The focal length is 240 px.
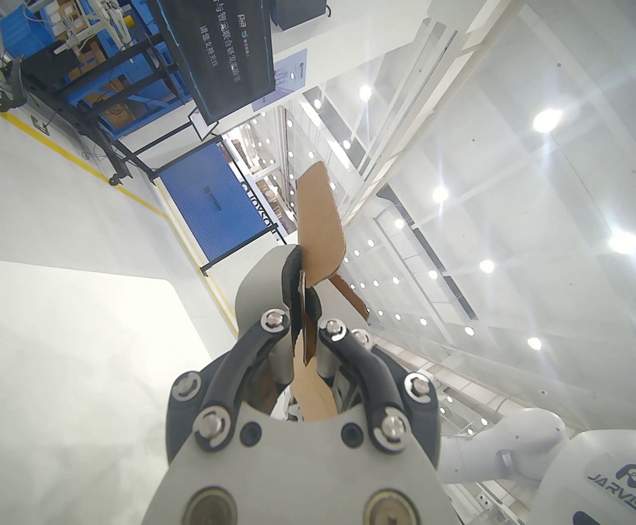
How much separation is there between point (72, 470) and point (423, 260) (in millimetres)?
5823

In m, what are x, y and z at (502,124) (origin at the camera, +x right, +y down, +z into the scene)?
(2.355, -1.696, 2.645)

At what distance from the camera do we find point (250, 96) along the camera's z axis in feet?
6.81

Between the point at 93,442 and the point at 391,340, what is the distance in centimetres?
803.0

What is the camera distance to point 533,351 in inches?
151.70

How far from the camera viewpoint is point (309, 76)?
2.77 metres

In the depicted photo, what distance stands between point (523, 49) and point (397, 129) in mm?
1656

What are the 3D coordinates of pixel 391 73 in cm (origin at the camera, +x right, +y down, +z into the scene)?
(125.8, -276.0, 325.7)

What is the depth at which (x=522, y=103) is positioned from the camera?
2367mm

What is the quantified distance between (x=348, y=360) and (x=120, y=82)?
3.09m

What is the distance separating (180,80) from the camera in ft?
7.04

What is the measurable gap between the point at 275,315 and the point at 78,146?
271.1 centimetres

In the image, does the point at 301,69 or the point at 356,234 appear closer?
the point at 301,69

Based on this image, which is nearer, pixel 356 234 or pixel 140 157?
pixel 140 157

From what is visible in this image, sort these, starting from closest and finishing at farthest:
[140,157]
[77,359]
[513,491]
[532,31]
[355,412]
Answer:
1. [355,412]
2. [77,359]
3. [532,31]
4. [140,157]
5. [513,491]

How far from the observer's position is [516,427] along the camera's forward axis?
0.42m

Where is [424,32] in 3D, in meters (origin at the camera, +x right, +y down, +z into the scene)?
(1.433, -2.779, 2.599)

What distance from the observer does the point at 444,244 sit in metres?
4.43

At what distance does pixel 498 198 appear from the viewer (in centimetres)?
318.0

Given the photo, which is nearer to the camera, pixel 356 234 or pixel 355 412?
pixel 355 412

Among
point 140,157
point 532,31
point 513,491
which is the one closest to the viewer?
point 532,31

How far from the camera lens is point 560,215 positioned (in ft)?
8.58

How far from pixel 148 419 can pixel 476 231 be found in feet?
15.10
